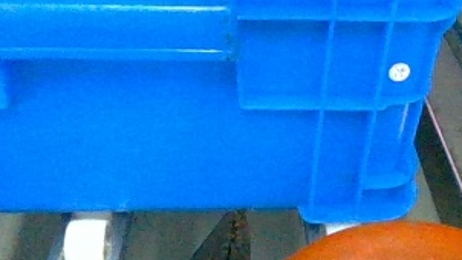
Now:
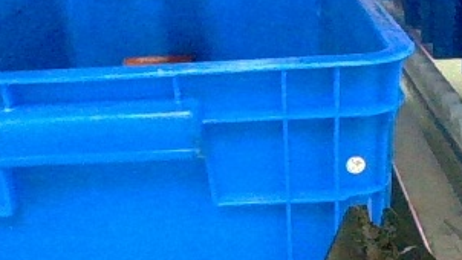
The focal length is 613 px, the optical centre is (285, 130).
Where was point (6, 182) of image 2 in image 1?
[0, 72]
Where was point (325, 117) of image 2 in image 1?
[377, 20]
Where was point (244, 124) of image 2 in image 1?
[283, 22]
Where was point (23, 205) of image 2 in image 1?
[18, 96]
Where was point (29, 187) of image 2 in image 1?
[25, 76]
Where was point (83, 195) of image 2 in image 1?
[90, 90]
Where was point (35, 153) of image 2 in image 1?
[38, 44]
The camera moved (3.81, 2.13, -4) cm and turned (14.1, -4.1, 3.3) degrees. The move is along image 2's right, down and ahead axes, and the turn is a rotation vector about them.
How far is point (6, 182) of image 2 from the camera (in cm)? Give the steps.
Same point in image 1: (0, 72)
Lens distortion: small
Without the rotation = (0, 72) rotated by (-14.1, 4.1, -3.3) degrees = (51, 238)
Parallax in y = 238 − 182 = 56 px
Pixels from centre = 238 − 130 = 108 px
Depth = (focal length × move down − pixels from centre × move ahead) ÷ parallax = (613 × 2.13 − 108 × (-4)) ÷ 56 = (1305.69 − (-432)) ÷ 56 = 1737.69 ÷ 56 = 31.0 cm
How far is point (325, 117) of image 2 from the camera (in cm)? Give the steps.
Same point in image 1: (377, 20)
Lens distortion: small
Without the rotation = (377, 20) rotated by (-14.1, 4.1, -3.3) degrees = (419, 165)
Parallax in x = 419 − 325 = 94 px
Pixels from centre = 419 − 285 = 134 px
Depth = (focal length × move right − pixels from centre × move ahead) ÷ parallax = (613 × 3.81 − 134 × (-4)) ÷ 94 = (2335.53 − (-536)) ÷ 94 = 2871.53 ÷ 94 = 30.5 cm
